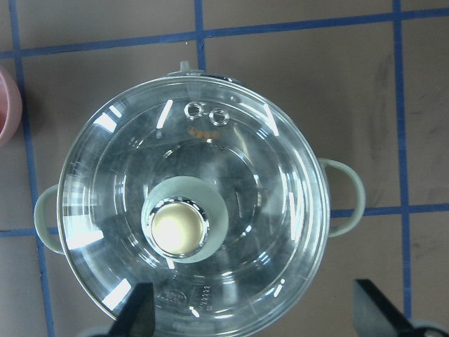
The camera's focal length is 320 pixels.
The side-to-side move that centers the gripper on the pot @ (192,189) is 3.8 cm to the left.
Along the tool axis, the pot @ (192,189) sits beyond the tool tip by 9.0 cm.
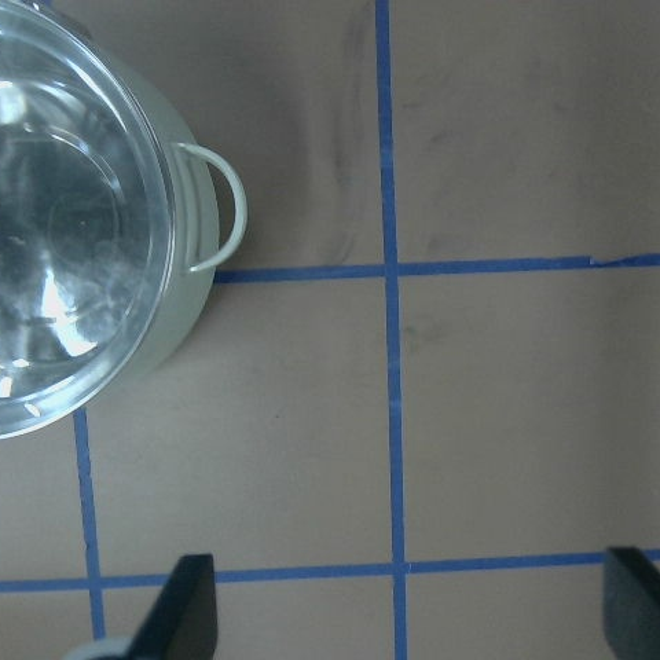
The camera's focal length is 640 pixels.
The side-to-side move that centers the gripper on the pot @ (68,253) is 21.0 cm to the left.
Along the tool axis, the pot @ (68,253) sits beyond the tool tip by 28.3 cm.
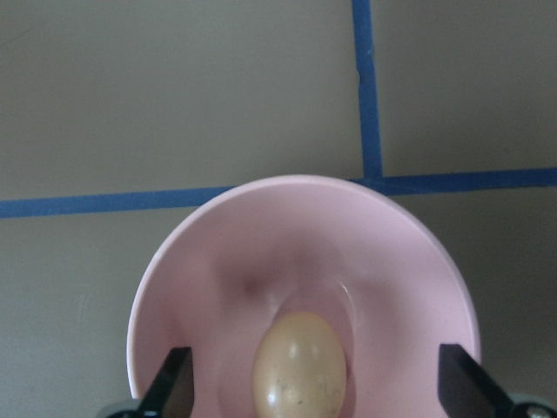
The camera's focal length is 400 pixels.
The side-to-side move that centers the gripper on the brown egg @ (298,374) is 0.5 cm to the left.
Along the tool axis, the brown egg @ (298,374) sits beyond the tool tip by 1.4 cm.
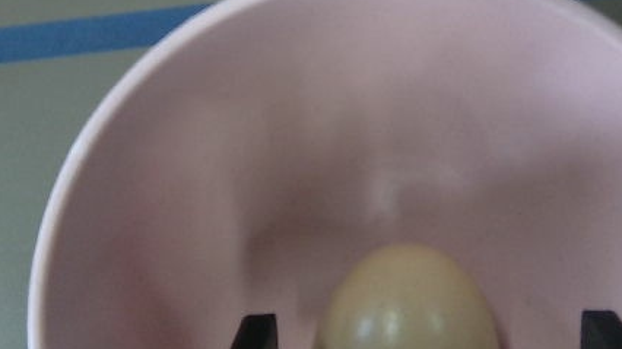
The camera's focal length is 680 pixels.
The side-to-side move that centers the gripper on the brown egg @ (406,345) is 0.5 cm to the left.
